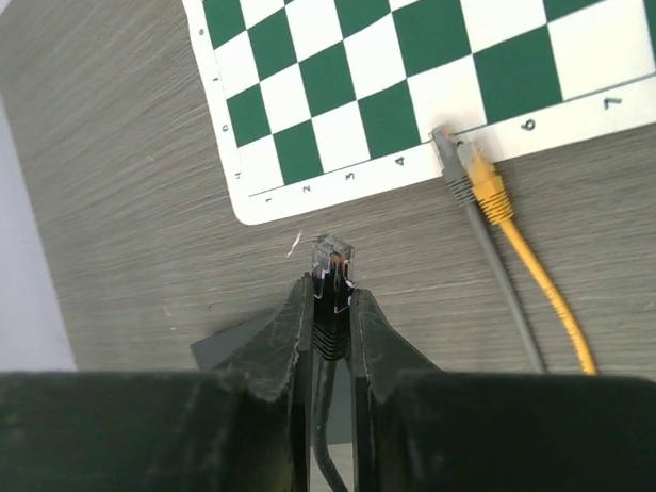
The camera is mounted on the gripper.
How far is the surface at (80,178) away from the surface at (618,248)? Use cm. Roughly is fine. It's about 50 centimeters.
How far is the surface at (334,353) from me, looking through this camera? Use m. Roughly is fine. Its depth is about 0.13 meters.
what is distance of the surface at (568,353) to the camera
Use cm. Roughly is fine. Close to 23 centimeters.
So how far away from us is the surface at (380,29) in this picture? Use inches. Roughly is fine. The depth is 10 inches.
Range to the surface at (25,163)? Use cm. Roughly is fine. Estimated at 58 centimeters.
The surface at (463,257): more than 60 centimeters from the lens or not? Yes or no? No
